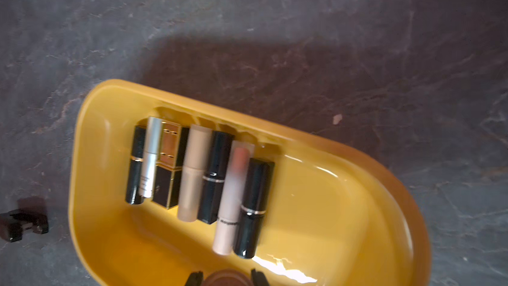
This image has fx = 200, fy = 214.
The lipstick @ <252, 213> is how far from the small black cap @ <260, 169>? roughly 33 mm
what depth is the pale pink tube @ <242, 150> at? Maybe 164 mm.
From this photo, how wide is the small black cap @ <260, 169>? 18 mm
